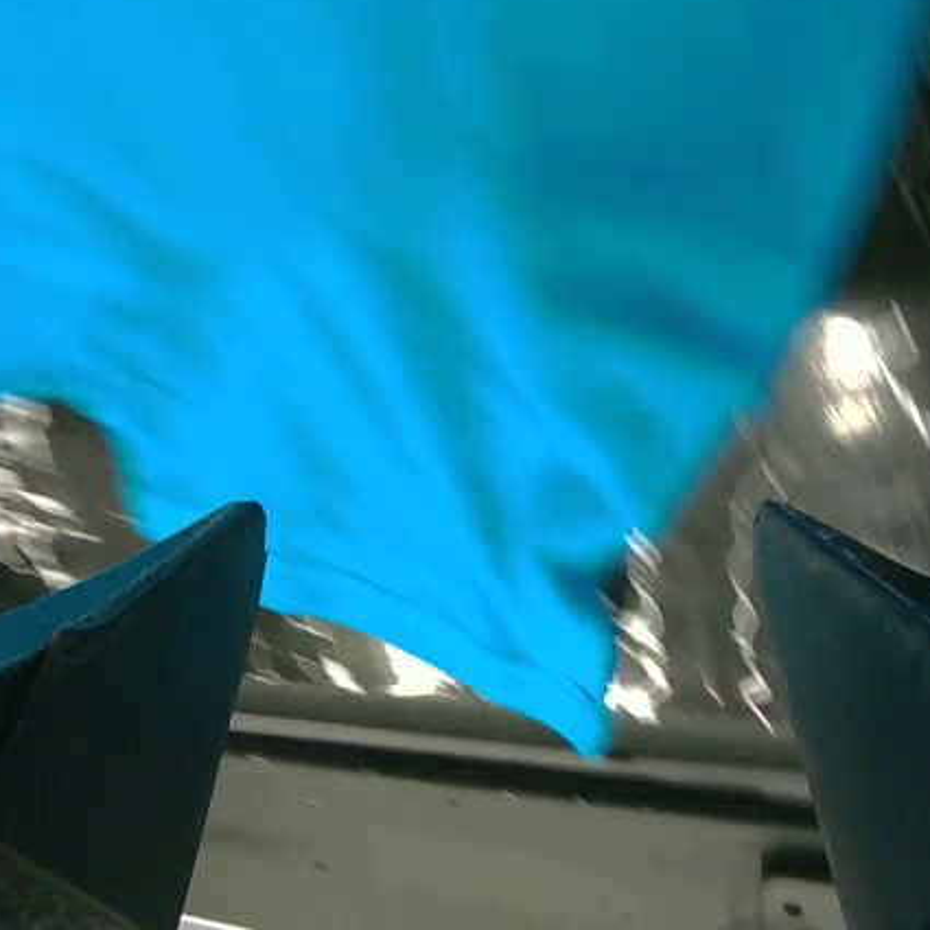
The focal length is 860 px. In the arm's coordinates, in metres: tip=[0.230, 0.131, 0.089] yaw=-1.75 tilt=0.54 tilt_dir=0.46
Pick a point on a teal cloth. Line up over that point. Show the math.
Teal cloth: pixel (416, 206)
Where the gripper would land: (605, 377)
Gap right in the picture: about -0.046 m
Gap up in the picture: about 0.038 m
Picture right, in the arm's axes = (cos(yaw), sin(yaw)) = (cos(-1.75), sin(-1.75)) = (-0.178, -0.984)
Picture up, in the arm's axes = (-sin(yaw), cos(yaw)) = (0.984, -0.178)
Move = gap right * picture right + gap up * picture up = -0.046 * (-0.178, -0.984) + 0.038 * (0.984, -0.178) = (0.046, 0.038) m
Target = tip + move = (0.230, 0.131) + (0.046, 0.038) = (0.276, 0.169) m
Length of the move = sqrt(0.046^2 + 0.038^2) = 0.060 m
Lined up already (within 0.02 m)? 0.060 >= 0.02, so no
